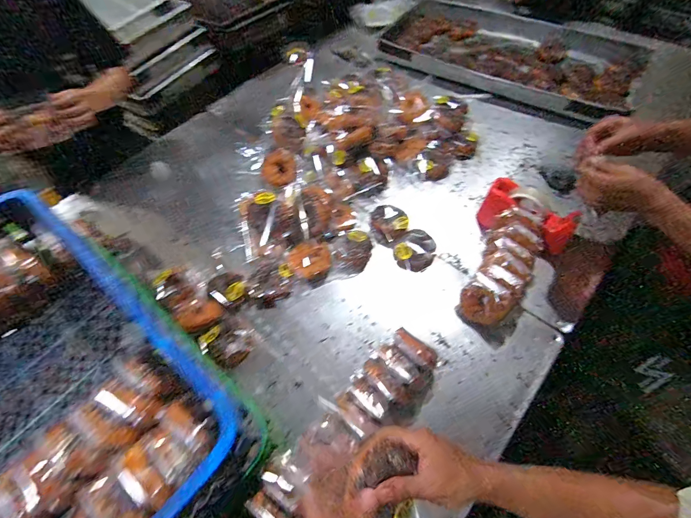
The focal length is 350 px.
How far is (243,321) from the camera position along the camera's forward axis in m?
0.724

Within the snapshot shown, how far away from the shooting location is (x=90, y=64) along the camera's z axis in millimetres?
909

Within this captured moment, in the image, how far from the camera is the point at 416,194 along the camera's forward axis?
88.2 cm

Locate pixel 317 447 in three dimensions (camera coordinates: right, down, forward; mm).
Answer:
(-45, 301, 557)

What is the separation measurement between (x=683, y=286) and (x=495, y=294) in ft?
0.883

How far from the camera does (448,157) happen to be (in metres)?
0.918

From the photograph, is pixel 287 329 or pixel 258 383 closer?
pixel 258 383

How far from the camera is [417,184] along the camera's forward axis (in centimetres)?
89.0

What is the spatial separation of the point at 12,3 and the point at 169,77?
1.400 feet

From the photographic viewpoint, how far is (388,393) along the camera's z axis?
1.856 feet

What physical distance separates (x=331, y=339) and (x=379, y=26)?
1.115 meters

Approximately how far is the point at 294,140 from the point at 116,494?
77.2 cm

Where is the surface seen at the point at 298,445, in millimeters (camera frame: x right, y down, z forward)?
(-76, 301, 564)

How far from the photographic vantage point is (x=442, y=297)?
0.746 meters

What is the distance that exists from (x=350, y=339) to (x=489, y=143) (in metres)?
0.655

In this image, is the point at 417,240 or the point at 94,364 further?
the point at 417,240

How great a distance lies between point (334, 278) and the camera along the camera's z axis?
774 mm

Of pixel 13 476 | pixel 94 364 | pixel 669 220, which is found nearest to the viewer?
pixel 13 476

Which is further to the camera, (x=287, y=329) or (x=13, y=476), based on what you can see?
(x=287, y=329)

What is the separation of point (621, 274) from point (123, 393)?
807 millimetres

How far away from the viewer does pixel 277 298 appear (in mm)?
745

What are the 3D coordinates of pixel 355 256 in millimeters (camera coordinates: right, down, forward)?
(24, -6, 790)

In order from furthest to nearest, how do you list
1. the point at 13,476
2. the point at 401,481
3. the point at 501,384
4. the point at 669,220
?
the point at 501,384
the point at 669,220
the point at 13,476
the point at 401,481
